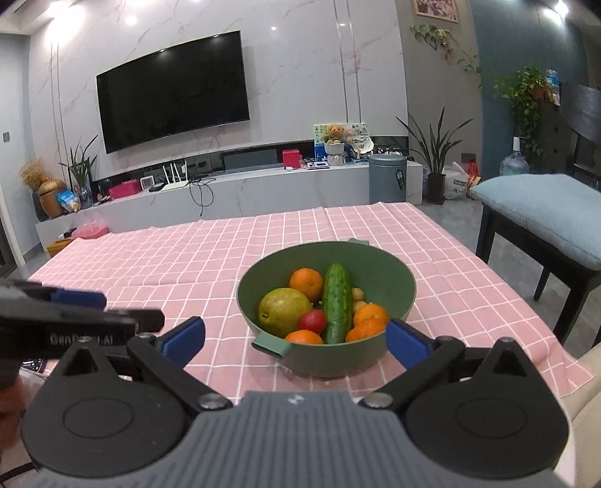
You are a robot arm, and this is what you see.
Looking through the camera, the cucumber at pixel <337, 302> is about 0.31 meters away.
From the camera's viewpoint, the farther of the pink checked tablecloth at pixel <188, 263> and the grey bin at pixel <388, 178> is the grey bin.
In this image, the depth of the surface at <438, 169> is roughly 1.90 meters.
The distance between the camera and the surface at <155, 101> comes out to 1.63 meters.
